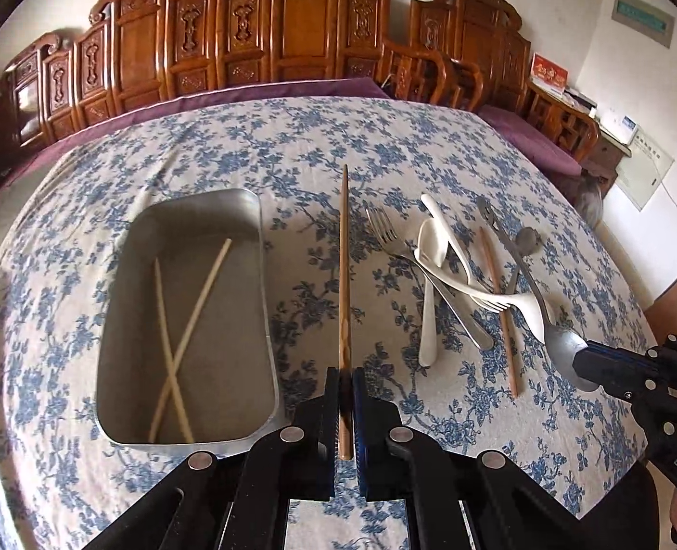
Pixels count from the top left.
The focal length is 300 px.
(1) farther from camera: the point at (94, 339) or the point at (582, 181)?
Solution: The point at (582, 181)
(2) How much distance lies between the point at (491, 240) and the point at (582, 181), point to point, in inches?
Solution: 45.4 in
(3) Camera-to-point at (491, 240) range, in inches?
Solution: 12.7 in
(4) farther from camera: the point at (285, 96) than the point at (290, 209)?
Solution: Yes
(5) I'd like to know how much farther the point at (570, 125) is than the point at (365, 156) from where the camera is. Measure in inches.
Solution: 19.6 in
